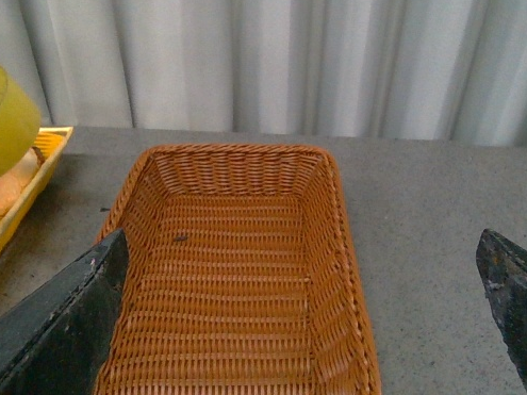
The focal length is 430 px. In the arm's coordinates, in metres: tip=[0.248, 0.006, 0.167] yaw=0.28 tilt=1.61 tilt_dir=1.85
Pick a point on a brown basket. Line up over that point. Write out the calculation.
Brown basket: pixel (239, 279)
Spot straight below the gripper: below the picture
Gap right in the picture ≈ -0.035 m
Gap up in the picture ≈ 0.237 m
Picture right, in the arm's axes = (cos(yaw), sin(yaw)) = (cos(0.28), sin(0.28)) = (0.961, 0.276)
Picture up, in the arm's axes = (-sin(yaw), cos(yaw)) = (-0.276, 0.961)
Move = gap right * picture right + gap up * picture up = -0.035 * (0.961, 0.276) + 0.237 * (-0.276, 0.961) = (-0.099, 0.218) m
Goal = tip + move = (0.248, 0.006) + (-0.099, 0.218) = (0.149, 0.224) m
Distance to move = sqrt((-0.099)^2 + 0.218^2) = 0.239 m
Lined up to begin with (within 0.02 m)? 0.239 >= 0.02, so no
